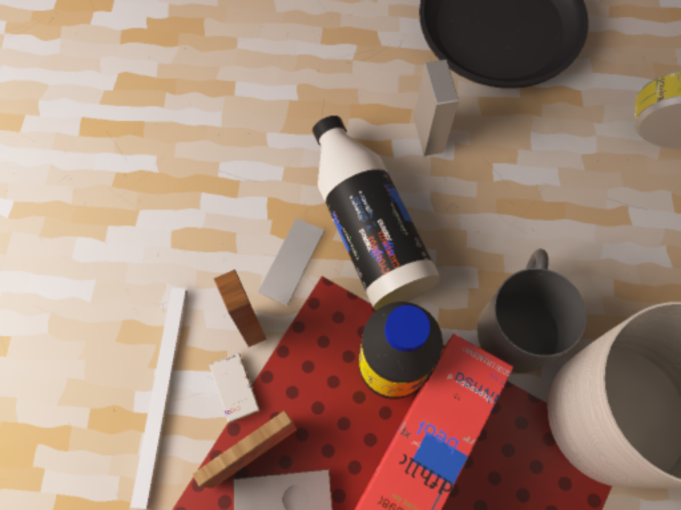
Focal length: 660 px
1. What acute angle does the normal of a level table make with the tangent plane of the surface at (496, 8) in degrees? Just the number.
90
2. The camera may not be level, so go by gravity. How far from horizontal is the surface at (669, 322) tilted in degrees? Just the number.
90
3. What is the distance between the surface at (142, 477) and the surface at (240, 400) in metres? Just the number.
0.097
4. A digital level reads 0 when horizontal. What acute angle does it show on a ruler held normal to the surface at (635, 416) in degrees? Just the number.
90
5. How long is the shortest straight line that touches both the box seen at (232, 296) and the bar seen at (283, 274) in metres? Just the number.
0.016
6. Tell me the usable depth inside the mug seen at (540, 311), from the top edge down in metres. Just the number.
0.067
